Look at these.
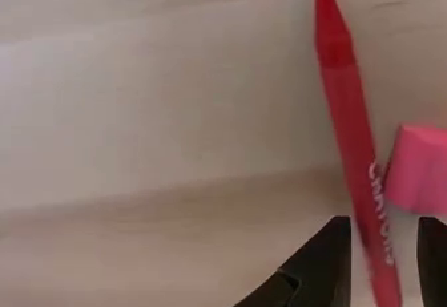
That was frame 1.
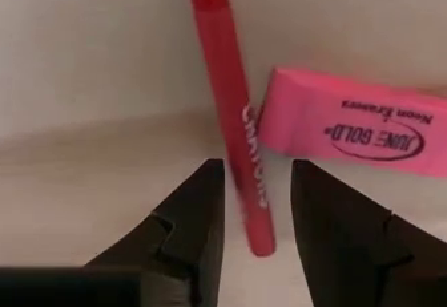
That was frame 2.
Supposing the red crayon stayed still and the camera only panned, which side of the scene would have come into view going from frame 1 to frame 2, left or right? right
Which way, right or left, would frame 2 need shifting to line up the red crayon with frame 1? right
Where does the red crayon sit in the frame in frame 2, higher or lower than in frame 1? higher
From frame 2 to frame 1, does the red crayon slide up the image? no
